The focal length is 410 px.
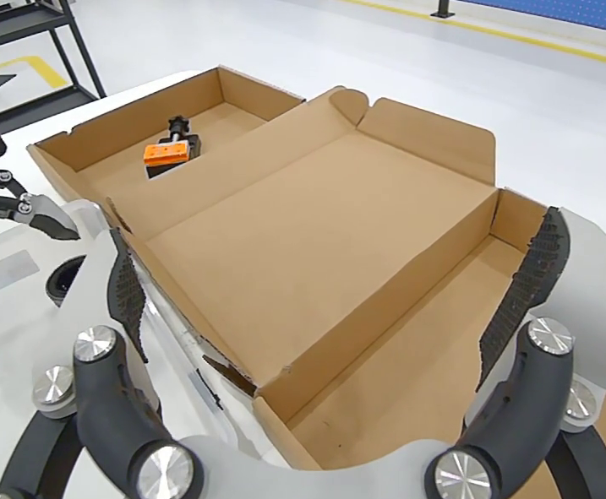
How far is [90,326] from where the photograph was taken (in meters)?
0.092

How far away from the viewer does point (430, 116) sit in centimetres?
45.2

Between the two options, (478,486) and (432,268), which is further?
(432,268)

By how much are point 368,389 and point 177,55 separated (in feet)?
9.974

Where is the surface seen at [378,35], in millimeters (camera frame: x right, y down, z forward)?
(485, -1497, 2736)

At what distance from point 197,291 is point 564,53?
2867 mm

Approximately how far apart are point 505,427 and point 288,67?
271.5cm

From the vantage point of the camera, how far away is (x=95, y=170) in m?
0.606

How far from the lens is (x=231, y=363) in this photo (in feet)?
0.987

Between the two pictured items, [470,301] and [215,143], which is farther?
[215,143]

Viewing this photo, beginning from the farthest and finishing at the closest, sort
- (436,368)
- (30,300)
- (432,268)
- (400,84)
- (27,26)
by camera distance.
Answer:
(400,84) > (27,26) > (30,300) > (432,268) > (436,368)

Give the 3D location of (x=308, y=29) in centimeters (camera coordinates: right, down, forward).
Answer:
(-1.0, -164.1, 293.3)

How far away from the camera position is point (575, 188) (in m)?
1.500

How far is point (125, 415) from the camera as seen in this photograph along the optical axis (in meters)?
0.075

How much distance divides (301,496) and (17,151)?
786 mm

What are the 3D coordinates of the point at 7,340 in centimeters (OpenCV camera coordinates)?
(-29.2, 9.0, 42.0)

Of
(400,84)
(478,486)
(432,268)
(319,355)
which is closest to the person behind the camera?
(478,486)

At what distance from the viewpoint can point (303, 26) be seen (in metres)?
2.995

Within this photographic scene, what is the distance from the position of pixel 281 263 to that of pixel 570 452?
309 millimetres

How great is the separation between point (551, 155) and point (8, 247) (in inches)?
73.30

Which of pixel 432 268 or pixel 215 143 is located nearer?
pixel 432 268

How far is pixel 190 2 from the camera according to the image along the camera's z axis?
3730 mm

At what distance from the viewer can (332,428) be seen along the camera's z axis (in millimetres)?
330
